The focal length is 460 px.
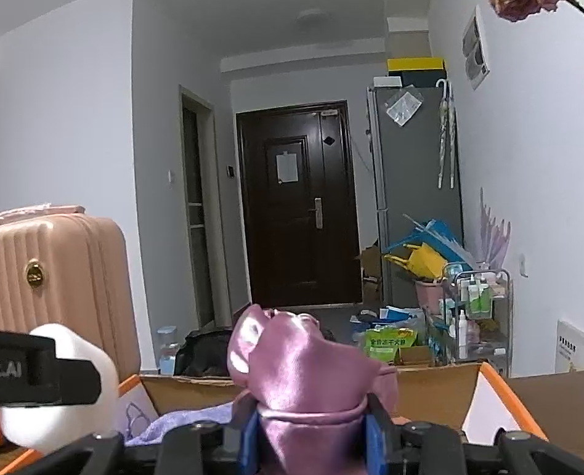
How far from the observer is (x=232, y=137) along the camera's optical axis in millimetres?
4878

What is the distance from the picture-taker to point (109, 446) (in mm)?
82

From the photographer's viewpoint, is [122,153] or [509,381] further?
[122,153]

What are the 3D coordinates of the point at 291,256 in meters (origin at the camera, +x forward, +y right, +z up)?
(4.923, -0.010, -0.204)

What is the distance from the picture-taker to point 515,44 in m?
1.486

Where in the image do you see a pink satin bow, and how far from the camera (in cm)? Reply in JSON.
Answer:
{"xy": [304, 395], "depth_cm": 11.9}

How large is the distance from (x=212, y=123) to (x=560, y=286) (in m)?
3.607

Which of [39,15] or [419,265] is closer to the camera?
[419,265]

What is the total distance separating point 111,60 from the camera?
2.719m

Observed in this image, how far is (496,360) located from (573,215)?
0.931 metres

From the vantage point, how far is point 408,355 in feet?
7.234

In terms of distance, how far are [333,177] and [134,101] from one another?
251.7cm

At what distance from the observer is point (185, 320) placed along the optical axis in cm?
337.8

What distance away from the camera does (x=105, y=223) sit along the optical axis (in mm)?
537

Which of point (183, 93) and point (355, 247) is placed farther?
point (355, 247)

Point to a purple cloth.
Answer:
[187,416]

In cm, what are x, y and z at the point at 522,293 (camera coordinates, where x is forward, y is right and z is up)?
(168.7, 93.5, -20.8)

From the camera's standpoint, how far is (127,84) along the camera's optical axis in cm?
271.2

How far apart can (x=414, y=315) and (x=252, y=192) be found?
268.8cm
